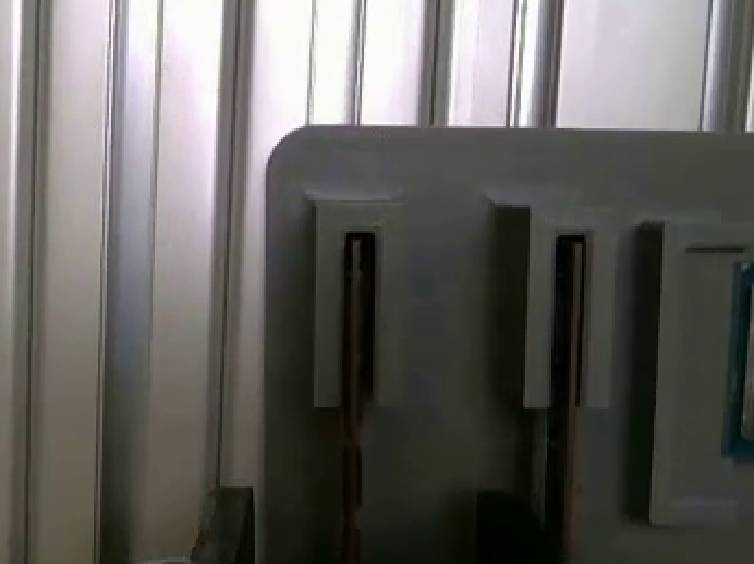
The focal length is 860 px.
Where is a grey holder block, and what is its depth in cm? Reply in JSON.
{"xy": [691, 473], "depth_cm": 16.3}
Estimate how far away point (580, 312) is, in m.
0.15
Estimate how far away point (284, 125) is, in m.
0.17
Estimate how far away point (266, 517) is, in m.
0.17
